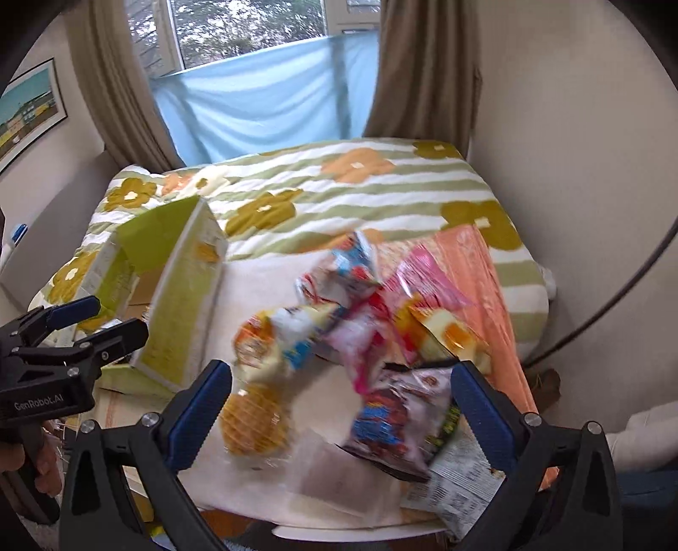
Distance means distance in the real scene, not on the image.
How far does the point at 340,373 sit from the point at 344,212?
50.2 centimetres

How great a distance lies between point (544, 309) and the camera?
445 millimetres

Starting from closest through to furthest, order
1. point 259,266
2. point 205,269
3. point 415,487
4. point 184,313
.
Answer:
point 415,487 < point 184,313 < point 205,269 < point 259,266

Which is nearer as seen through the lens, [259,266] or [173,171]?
[259,266]

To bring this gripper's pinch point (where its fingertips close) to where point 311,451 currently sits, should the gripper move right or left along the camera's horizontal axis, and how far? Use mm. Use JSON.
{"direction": "left", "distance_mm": 24}

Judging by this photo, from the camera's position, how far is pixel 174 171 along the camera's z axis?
1.014 m

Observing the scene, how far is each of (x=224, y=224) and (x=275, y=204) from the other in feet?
0.545

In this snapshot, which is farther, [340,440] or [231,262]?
[231,262]

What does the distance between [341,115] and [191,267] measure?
3.894ft

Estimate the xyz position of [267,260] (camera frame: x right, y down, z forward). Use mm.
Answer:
(-108, -43, 381)

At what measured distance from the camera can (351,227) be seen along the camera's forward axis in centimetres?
63.7

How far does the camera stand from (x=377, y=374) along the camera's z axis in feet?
0.742

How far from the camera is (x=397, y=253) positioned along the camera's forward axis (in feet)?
1.190

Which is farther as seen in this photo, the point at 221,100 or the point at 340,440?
the point at 221,100

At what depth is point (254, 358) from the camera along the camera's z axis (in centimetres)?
22.2

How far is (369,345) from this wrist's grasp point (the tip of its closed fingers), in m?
0.106

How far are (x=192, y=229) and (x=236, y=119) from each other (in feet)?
3.770

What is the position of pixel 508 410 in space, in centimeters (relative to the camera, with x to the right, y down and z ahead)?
(5.6, 4.0, 6.6)

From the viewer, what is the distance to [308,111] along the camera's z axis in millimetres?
1070

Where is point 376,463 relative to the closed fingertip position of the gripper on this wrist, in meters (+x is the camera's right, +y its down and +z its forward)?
(0.029, 0.102, 0.043)

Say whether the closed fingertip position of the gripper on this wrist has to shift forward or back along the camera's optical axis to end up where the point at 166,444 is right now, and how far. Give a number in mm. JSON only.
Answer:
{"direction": "back", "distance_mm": 75}

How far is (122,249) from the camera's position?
0.369 m

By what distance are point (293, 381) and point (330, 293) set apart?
0.336 feet

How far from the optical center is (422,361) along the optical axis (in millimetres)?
228

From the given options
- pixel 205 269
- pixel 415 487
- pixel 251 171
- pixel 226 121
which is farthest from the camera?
pixel 226 121

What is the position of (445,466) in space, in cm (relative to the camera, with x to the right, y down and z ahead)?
(8.0, 13.3, 15.1)

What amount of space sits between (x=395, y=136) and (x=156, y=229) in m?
1.094
